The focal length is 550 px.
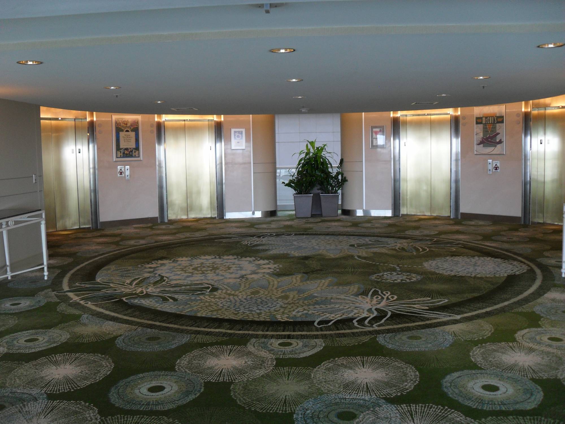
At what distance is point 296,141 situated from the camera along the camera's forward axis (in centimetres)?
1995

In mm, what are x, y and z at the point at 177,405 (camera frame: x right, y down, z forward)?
(-706, 1296, 3664)

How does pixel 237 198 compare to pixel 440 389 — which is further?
pixel 237 198

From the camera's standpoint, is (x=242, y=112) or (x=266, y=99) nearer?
(x=266, y=99)

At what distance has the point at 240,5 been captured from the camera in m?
3.71

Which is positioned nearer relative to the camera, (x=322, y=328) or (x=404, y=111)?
(x=322, y=328)

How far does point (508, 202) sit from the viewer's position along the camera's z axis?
12.4 meters

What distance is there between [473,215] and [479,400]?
9922 mm

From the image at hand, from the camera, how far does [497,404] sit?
3.58 meters

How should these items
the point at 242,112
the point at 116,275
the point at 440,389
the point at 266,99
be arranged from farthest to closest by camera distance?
the point at 242,112, the point at 266,99, the point at 116,275, the point at 440,389

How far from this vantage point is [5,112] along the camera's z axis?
8.04 meters

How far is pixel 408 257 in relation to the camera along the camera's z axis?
8.40 meters

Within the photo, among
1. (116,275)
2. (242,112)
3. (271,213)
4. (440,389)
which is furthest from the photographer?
(271,213)

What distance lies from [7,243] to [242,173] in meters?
7.39

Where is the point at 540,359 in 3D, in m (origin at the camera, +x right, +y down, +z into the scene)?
(2.05, 1.16, 4.32)

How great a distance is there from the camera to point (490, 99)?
9969mm

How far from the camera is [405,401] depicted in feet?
12.0

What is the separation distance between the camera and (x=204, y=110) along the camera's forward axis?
11.5m

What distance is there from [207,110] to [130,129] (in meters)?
2.64

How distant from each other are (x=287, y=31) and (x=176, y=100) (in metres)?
5.29

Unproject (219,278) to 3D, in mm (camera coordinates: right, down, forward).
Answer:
(-849, 883, 7309)

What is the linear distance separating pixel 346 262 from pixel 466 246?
245 cm

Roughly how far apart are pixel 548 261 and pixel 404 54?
14.3ft
